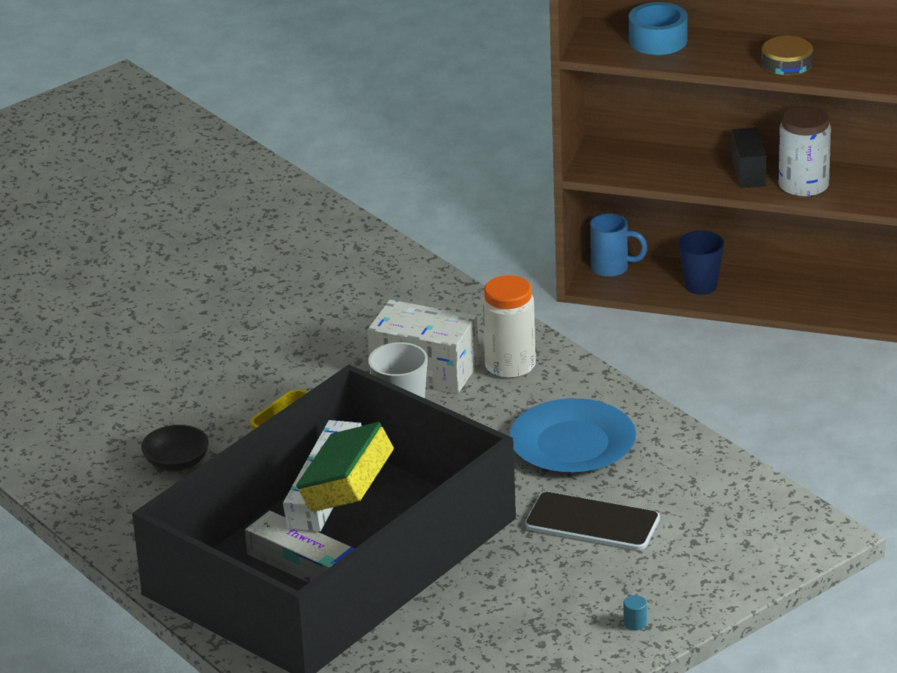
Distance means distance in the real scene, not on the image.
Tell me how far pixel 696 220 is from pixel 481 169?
54.0cm

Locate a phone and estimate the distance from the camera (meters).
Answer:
[592,520], 3.815 meters

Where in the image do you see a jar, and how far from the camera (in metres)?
(508,327), 4.035 metres

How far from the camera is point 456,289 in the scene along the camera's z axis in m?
4.267

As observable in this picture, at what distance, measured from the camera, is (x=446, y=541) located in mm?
3734

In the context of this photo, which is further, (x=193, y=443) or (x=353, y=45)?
(x=353, y=45)

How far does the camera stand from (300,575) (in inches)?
147.52

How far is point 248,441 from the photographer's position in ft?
12.440

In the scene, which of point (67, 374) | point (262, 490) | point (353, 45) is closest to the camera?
point (262, 490)

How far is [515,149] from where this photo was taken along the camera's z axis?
6087mm

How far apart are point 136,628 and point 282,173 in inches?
32.34

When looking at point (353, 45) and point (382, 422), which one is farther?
point (353, 45)

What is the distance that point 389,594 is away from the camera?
367.7 cm

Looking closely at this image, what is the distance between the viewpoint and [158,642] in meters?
4.889

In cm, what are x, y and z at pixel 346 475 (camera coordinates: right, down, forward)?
(-11.8, 16.0, 367.6)

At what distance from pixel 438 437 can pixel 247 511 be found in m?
0.248

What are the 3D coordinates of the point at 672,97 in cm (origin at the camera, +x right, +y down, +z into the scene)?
(39.0, -41.6, 553.4)

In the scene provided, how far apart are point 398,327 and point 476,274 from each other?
1.671 meters

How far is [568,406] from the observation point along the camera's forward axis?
4008 mm
